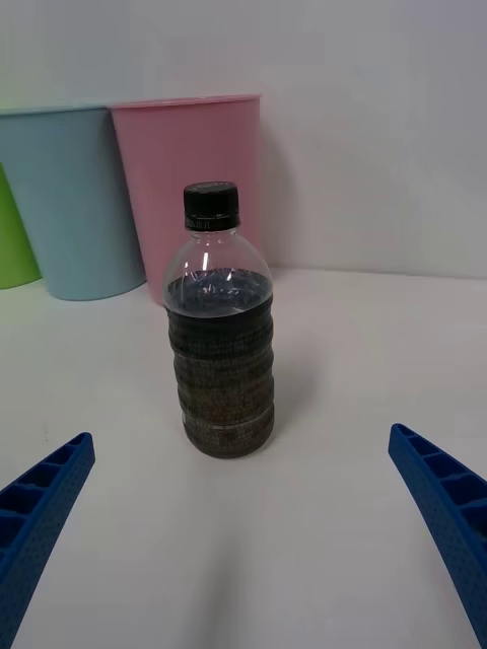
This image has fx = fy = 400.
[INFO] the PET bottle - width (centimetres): 6.4
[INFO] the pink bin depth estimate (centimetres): 39.3
